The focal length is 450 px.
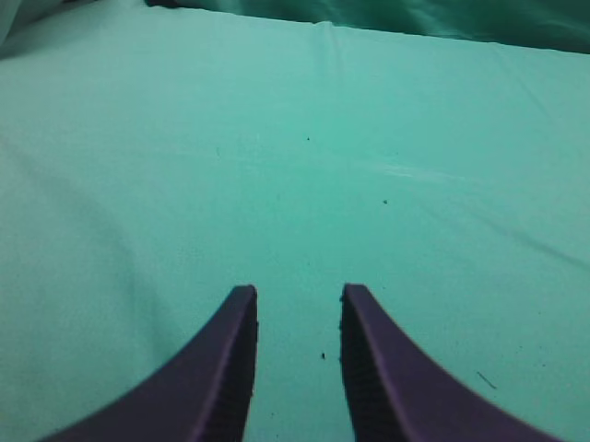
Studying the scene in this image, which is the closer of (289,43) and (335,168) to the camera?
(335,168)

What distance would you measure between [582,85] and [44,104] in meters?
0.587

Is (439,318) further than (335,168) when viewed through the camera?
No

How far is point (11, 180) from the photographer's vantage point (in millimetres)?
342

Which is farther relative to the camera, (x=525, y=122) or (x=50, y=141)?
(x=525, y=122)

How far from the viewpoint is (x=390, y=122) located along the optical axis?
443mm

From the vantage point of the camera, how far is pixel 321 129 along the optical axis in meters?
0.424

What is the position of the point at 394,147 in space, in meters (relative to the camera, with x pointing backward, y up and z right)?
(-0.412, 0.053, 0.090)

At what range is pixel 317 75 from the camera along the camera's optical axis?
0.505 m

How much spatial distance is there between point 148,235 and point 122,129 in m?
0.135

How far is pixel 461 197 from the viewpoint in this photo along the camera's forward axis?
367 mm

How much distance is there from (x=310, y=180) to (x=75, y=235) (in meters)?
0.176

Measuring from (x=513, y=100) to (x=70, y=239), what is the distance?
46.0 centimetres

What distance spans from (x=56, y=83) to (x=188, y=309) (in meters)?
0.304

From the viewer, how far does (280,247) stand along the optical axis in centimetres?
31.1

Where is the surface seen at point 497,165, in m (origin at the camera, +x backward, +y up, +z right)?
(-0.406, 0.036, 0.180)

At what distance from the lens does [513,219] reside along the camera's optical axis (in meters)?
0.352

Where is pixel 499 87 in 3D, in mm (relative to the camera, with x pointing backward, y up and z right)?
(-524, 136, 234)

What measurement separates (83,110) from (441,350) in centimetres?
36.0

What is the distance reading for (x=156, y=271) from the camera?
0.945ft

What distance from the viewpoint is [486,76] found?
0.544 metres

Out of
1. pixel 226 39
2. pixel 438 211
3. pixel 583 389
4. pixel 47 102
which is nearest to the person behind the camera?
pixel 583 389

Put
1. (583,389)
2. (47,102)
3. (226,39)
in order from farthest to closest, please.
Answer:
(226,39) → (47,102) → (583,389)
